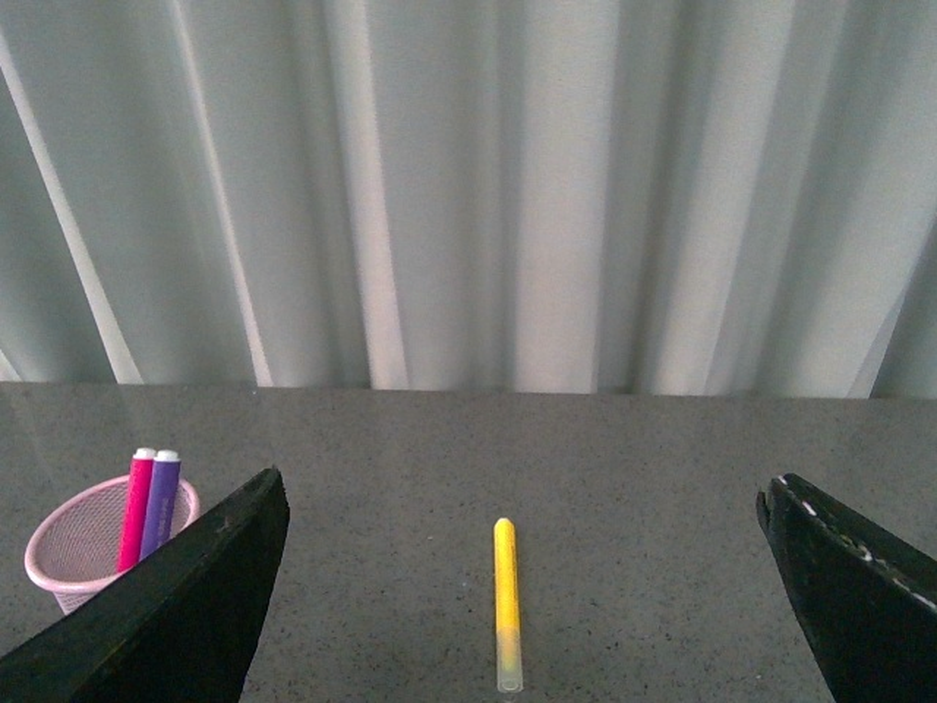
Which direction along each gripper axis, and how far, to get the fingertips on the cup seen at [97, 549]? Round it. 10 in to the left / 9 in down / 7 in forward
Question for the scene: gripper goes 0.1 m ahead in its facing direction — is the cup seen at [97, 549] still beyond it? yes
